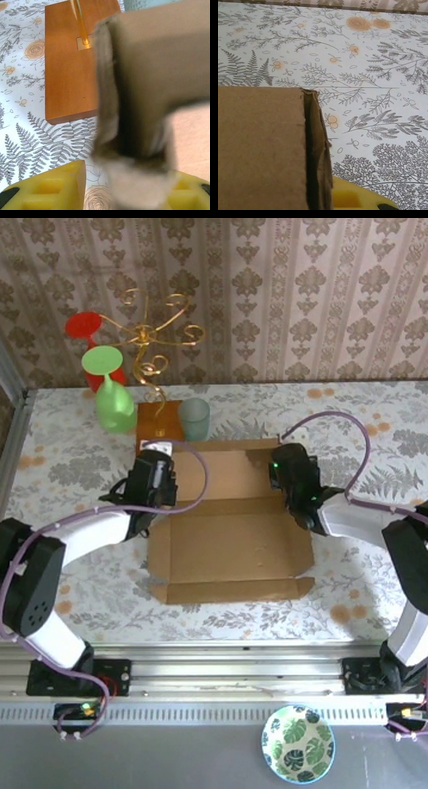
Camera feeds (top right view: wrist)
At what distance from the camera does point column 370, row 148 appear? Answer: 23 cm from the camera.
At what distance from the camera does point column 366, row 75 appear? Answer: 29 cm from the camera.
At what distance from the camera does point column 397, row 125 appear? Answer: 25 cm from the camera.
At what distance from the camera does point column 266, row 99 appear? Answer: 7 cm from the camera.
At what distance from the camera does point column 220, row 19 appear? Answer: 32 cm from the camera.
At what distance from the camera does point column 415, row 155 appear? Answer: 23 cm from the camera.
